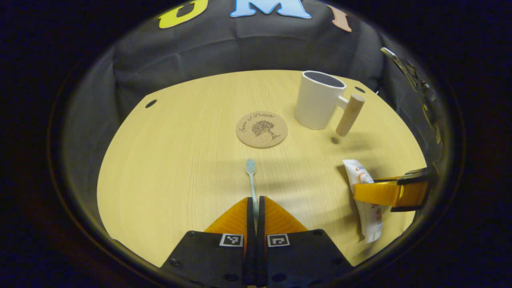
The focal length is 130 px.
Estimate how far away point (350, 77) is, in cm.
47.1
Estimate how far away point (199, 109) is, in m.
0.289
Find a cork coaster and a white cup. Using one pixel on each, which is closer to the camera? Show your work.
Cork coaster: at (262, 128), depth ≈ 23.6 cm
White cup: at (321, 88), depth ≈ 16.2 cm
Comparison: 16.2 < 23.6
Answer: white cup
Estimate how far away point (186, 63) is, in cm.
42.2
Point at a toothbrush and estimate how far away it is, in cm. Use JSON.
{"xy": [249, 164], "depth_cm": 18.9}
